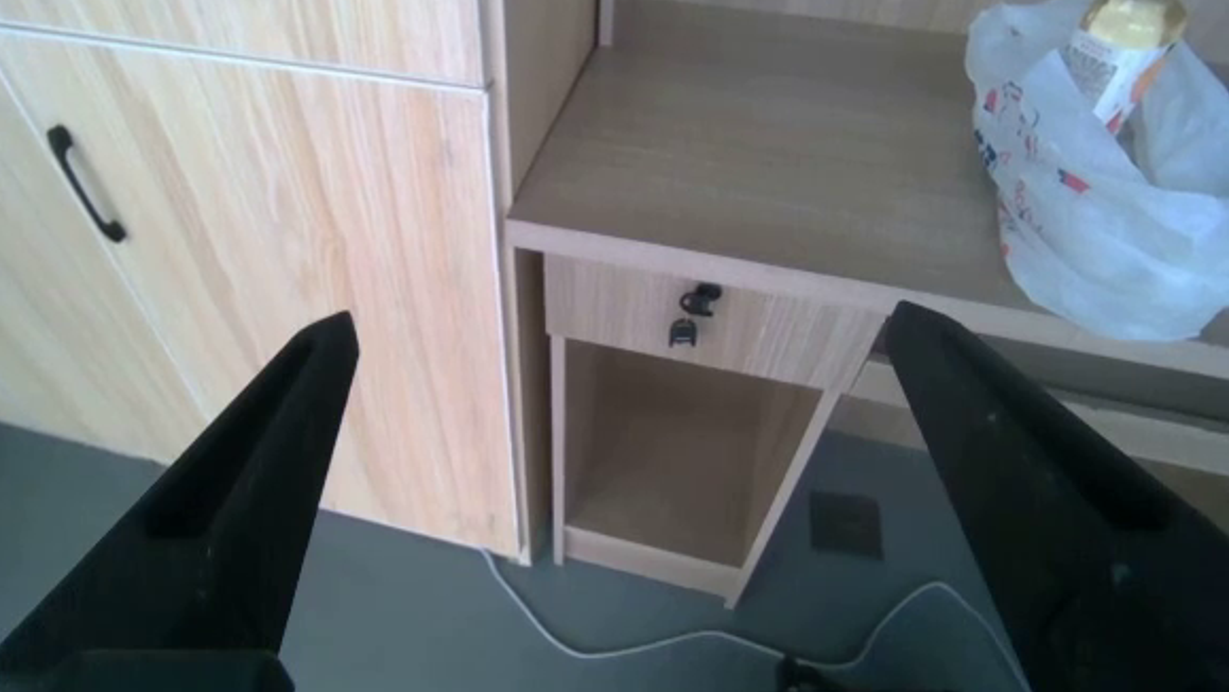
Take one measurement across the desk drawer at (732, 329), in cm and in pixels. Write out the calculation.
Actual size ≈ 27.1 cm
Edge pixels: (546, 297), (866, 353)
Apparent size = √((866 - 546)² + (353 - 297)²) = 325 px
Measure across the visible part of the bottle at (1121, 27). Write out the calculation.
Actual size ≈ 6.1 cm
Edge pixels: (1089, 8), (1165, 54)
Apparent size = √((1165 - 1089)² + (54 - 8)²) = 89 px
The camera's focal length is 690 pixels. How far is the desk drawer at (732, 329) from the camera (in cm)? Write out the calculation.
Depth = focal length × actual size / apparent size = 690 × 27.1 / 325 = 57.5 cm
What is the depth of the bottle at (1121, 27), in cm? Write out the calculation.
Depth = focal length × actual size / apparent size = 690 × 6.1 / 89 = 47.3 cm
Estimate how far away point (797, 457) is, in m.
0.706
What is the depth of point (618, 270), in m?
0.557
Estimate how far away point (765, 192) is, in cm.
56.4
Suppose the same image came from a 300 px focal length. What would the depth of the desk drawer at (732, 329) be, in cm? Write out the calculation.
Depth = focal length × actual size / apparent size = 300 × 27.1 / 325 = 25.0 cm
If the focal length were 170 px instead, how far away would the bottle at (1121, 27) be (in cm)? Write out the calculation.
Depth = focal length × actual size / apparent size = 170 × 6.1 / 89 = 11.7 cm
